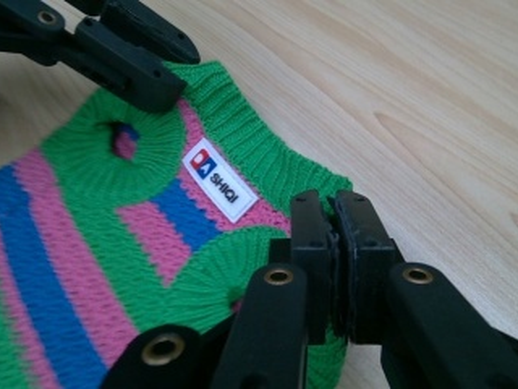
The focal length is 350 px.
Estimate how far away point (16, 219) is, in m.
0.138
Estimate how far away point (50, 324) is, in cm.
10.4
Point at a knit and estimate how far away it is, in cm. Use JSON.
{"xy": [106, 255], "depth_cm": 12.4}
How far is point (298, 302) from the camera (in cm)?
6.1
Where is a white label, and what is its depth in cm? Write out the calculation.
Location: (227, 190)
Edge pixels: (206, 192), (231, 169)
Apparent span = sqrt((231 - 206)**2 + (192 - 169)**2) = 34 px
Physical span ~ 1.3 cm
Depth = focal length * physical span / apparent span = 350 * 1.3 / 34 = 13.4 cm
